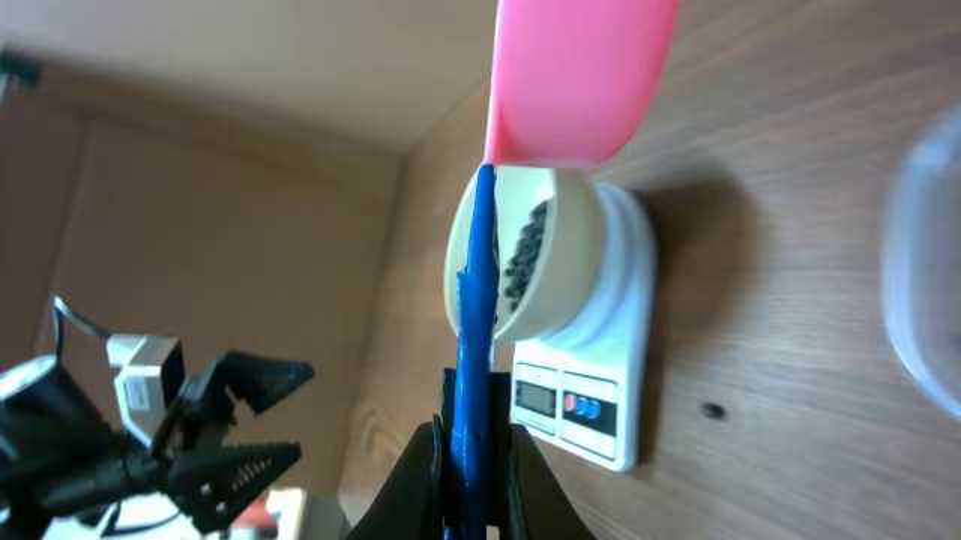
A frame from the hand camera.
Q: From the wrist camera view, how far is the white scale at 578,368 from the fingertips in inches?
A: approximately 11.8 inches
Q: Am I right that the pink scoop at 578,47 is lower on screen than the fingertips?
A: no
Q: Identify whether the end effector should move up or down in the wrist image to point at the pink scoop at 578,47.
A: up
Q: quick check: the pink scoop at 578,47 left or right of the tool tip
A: right
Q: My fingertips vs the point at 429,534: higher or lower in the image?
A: higher
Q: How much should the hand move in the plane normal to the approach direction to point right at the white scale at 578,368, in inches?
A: right by 3.1 inches, down by 6.2 inches
